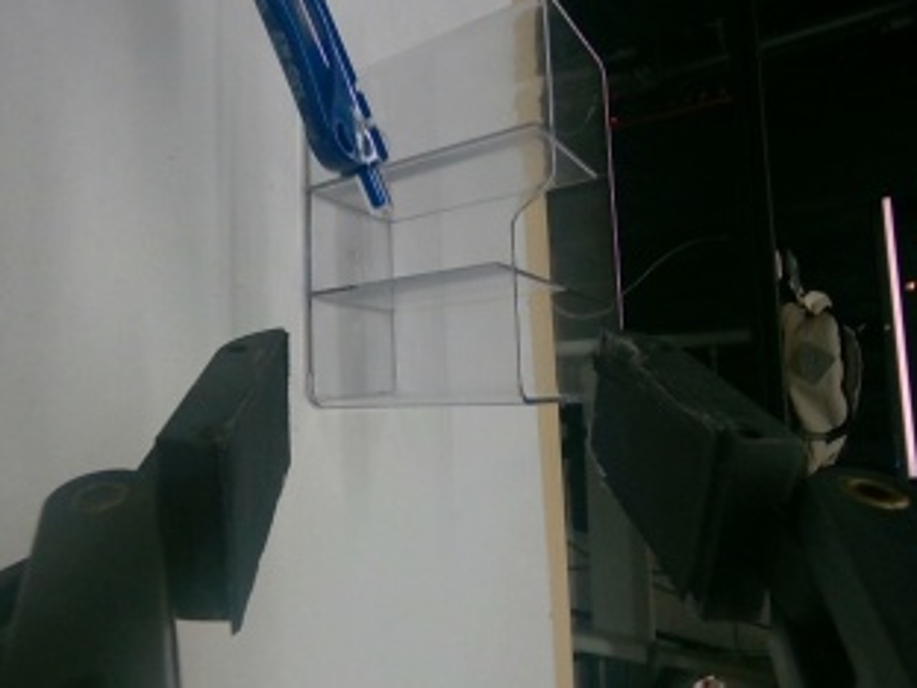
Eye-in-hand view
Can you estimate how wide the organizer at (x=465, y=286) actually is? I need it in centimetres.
I'd put it at 11.3 cm.
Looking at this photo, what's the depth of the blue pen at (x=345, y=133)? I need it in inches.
Depth: 5.1 in.
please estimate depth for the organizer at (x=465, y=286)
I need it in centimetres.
It's about 20.2 cm away.
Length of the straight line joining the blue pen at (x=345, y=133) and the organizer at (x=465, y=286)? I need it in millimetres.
approx 83 mm
